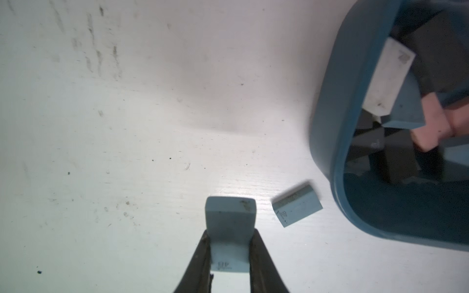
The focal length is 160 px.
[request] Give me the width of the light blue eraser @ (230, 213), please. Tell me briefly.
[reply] Approximately 23 millimetres.
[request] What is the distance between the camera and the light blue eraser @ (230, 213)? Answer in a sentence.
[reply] The depth is 78 millimetres.
